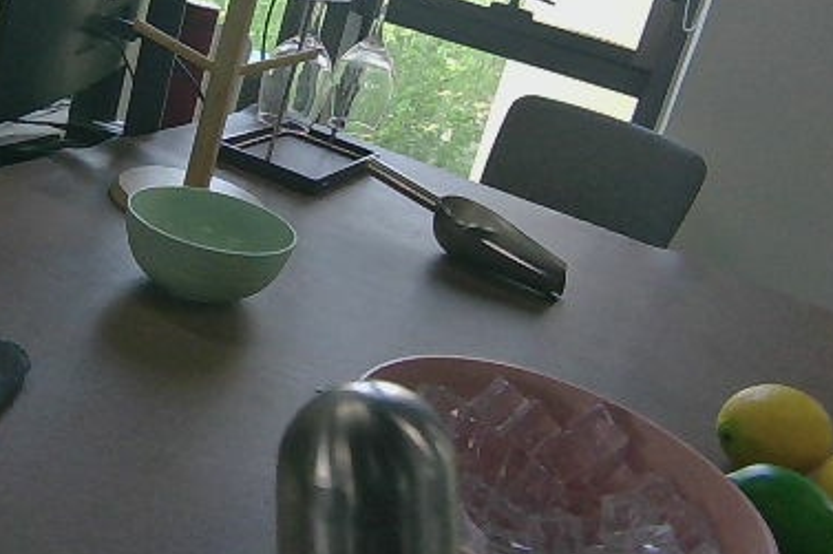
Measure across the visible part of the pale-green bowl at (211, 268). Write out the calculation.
True size ≈ 11.8 cm
Edges: (127, 230), (285, 262)
Size in pixels = √((285 - 127)² + (262 - 230)²) = 161 px
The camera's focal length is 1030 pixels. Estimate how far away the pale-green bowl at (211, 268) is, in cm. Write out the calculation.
Depth = focal length × true size / size in pixels = 1030 × 11.8 / 161 = 75.5 cm
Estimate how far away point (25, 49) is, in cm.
96.9
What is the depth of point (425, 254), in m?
1.024
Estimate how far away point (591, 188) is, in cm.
220.4
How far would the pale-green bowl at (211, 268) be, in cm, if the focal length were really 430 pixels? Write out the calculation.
Depth = focal length × true size / size in pixels = 430 × 11.8 / 161 = 31.5 cm
